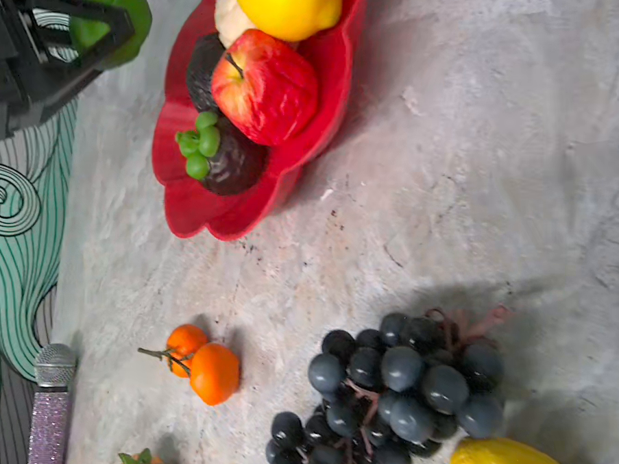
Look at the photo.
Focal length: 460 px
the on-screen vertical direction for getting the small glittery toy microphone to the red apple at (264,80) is up
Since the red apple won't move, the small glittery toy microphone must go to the right in the image to meet it.
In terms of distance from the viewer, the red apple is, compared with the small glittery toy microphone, closer.
